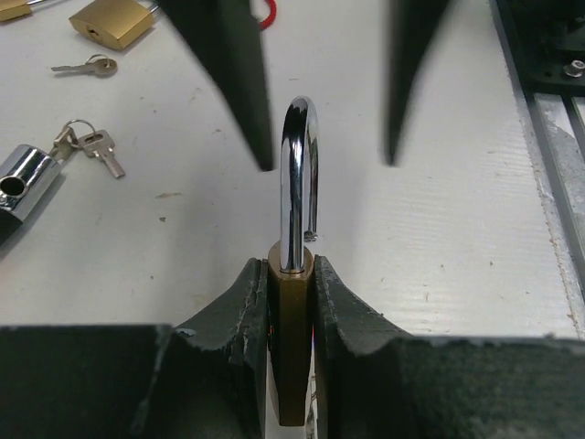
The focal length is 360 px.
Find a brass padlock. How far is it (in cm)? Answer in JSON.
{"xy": [291, 273], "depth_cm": 11.5}
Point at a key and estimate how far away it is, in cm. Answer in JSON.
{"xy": [98, 145], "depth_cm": 22.6}
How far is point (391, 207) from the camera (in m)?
0.219
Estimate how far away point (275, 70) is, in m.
0.270
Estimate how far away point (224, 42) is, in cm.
9.7
